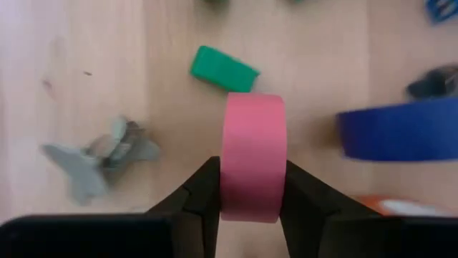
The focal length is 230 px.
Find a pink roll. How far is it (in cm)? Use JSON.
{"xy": [253, 157], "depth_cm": 8.4}
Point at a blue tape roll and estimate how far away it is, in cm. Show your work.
Position in the image: (406, 132)
Endpoints: (397, 105), (402, 161)
Span in the image = √((402 - 397)² + (161 - 105)²) = 56 px
True span ≈ 2.3 cm
Depth = focal length × true span / span in the image = 230 × 2.3 / 56 = 9.4 cm
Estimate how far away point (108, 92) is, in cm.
14.4
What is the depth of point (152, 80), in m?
0.145
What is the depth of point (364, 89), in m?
0.147
